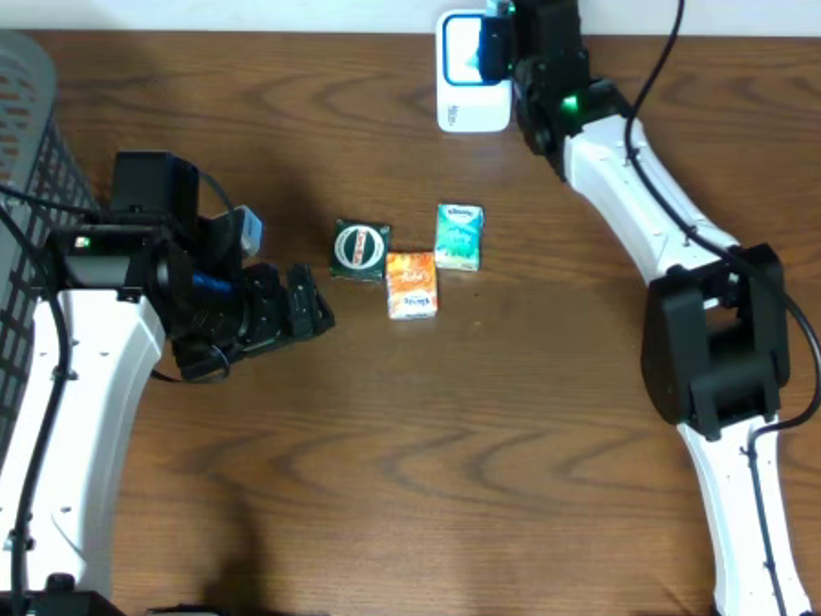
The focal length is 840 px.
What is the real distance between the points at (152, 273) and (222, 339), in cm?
14.9
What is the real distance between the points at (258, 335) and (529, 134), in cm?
29.4
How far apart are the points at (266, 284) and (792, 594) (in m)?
0.493
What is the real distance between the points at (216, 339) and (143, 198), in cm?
12.6
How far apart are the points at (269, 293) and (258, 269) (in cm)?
2.4
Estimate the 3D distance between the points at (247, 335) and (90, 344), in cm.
20.1
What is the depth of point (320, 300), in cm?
73.3
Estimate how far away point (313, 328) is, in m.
0.676
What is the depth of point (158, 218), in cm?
58.0
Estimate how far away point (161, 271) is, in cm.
52.4
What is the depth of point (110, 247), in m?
0.516
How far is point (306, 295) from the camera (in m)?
0.683
